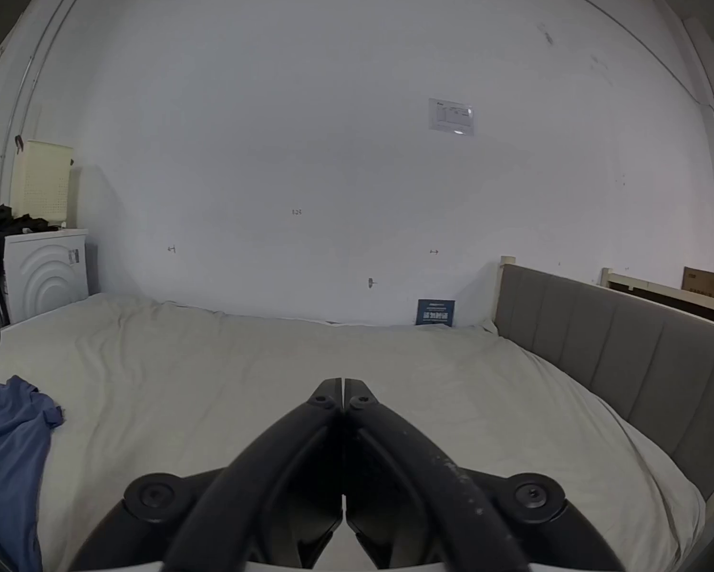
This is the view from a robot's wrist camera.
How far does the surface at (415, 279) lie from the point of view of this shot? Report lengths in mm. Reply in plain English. About 1184 millimeters from the camera.
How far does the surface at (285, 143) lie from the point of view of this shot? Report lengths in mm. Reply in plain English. About 1049 millimeters from the camera.
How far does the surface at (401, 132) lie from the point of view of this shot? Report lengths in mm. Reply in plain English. About 1053 millimeters from the camera.
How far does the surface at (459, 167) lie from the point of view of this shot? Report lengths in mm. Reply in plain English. About 1091 millimeters from the camera.
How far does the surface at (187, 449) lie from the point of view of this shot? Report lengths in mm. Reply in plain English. About 370 millimeters from the camera.
